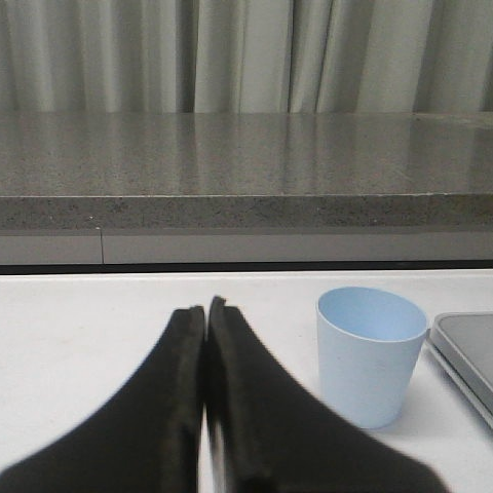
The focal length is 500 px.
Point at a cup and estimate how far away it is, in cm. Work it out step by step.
Position in the image: (369, 354)
Endpoints: (372, 288), (372, 428)
Apparent span = 428 - 288 = 140 px
True span ≈ 10.3 cm
Depth = focal length * true span / apparent span = 500 * 10.3 / 140 = 36.8 cm
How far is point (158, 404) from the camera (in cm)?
7.6
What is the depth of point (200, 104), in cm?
100.4
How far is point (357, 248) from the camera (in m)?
0.609
